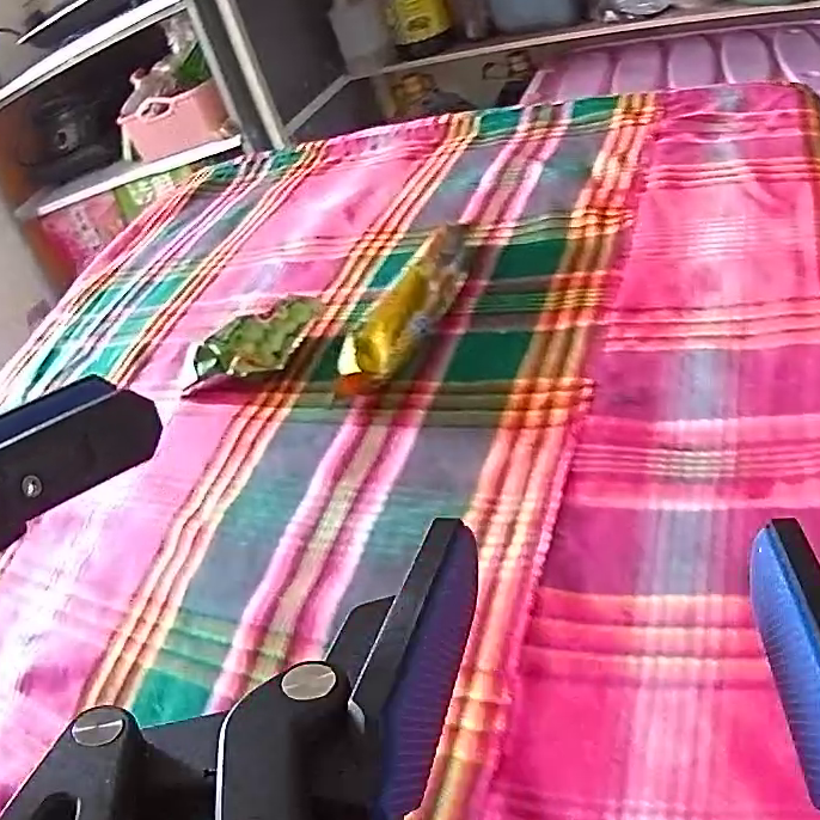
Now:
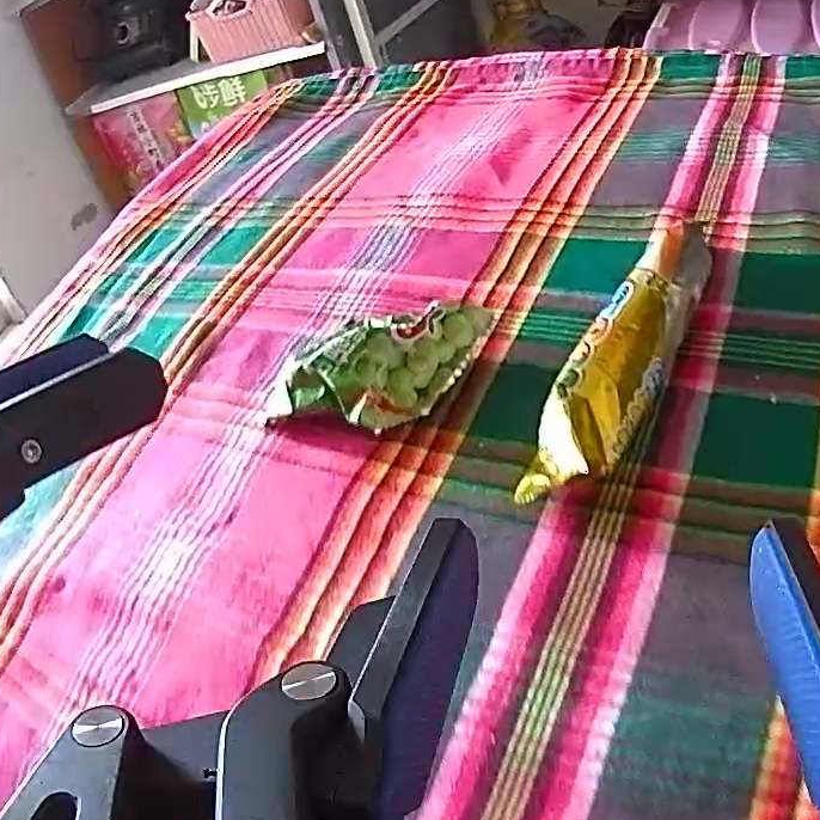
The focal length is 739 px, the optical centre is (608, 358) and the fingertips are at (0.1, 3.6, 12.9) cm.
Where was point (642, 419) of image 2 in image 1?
[411, 351]
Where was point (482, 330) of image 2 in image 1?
[319, 314]
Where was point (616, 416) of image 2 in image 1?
[387, 346]
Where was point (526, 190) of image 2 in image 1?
[366, 227]
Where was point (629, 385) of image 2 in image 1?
[397, 327]
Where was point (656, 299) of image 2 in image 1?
[421, 275]
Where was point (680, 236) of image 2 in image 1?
[450, 237]
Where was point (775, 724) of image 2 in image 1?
[470, 517]
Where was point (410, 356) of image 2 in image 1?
[268, 331]
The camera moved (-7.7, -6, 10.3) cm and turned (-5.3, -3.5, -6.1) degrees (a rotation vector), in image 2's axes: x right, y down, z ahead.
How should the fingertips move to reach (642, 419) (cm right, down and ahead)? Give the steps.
Match in image 1: (411, 351)
Lens distortion: small
Without the rotation = (411, 351) rotated by (5.3, 3.5, 6.1) degrees = (463, 265)
Parallax in x = 463 - 642 = -179 px
Pixels from centre = 463 - 608 = -145 px
Depth = (focal length * move right - pixels from centre * move ahead) / parallax = (739 * (-7.7) - (-145) * 10.3) / (-179) = (-5690.3 - (-1493.5)) / (-179) = -4196.8 / (-179) = 23.4 cm
Right of the camera = (x - centre x) * depth / focal length = (642 - 608) * 23.4 / 739 = 1.1 cm
Down from the camera = (y - centre y) * depth / focal length = (419 - 358) * 23.4 / 739 = 1.9 cm
From the fingertips = (right, down, depth) - fingertips = (1.1, 1.9, 23.4) - (0.1, 3.6, 12.9) = (1.0, -1.7, 10.5) cm
Is that point where the fingertips would close? no
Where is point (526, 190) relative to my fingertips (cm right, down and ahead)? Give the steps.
Match in image 1: (366, 227)
Lens distortion: too large to triangulate
Depth ~ 34.2 cm
Right of the camera ~ -3.9 cm
Down from the camera ~ -8.0 cm
From the fingertips = (right, down, depth) - fingertips = (-3.9, -8.0, 34.2) - (0.1, 3.6, 12.9) = (-4.0, -11.6, 21.3) cm
Is that point where the fingertips would close? no
